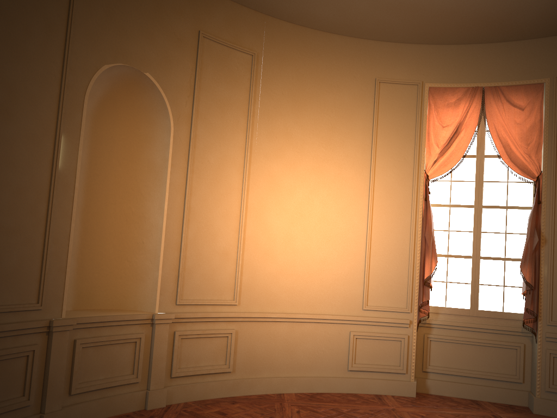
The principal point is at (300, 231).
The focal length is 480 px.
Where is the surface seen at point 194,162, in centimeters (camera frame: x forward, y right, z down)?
(495, -109, -71)

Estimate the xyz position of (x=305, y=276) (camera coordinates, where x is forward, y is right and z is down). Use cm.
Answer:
(559, 5, 53)

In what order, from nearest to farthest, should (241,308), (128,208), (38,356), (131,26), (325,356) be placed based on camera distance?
(38,356), (131,26), (128,208), (241,308), (325,356)

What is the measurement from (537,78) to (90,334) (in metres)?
5.46

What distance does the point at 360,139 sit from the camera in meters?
5.85

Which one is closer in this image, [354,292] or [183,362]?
[183,362]

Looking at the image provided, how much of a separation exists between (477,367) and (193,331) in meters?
3.35

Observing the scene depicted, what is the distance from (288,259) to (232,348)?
45.6 inches

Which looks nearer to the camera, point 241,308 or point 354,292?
point 241,308

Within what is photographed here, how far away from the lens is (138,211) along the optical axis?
4.79 meters

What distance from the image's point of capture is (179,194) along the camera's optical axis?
15.8 feet

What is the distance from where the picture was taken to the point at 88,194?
15.0 feet

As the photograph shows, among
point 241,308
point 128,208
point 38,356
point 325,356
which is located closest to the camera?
point 38,356

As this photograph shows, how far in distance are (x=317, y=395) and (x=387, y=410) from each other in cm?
81

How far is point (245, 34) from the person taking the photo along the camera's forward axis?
536 cm

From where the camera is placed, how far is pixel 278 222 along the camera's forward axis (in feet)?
18.0

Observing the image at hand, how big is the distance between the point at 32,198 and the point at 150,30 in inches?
79.1

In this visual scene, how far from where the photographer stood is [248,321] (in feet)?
17.4

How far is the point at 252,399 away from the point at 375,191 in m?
2.76

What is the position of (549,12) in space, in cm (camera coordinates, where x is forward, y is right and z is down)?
(508, 262, -230)

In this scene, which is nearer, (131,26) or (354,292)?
(131,26)

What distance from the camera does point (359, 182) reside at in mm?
5810

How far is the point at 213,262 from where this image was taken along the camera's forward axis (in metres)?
5.08
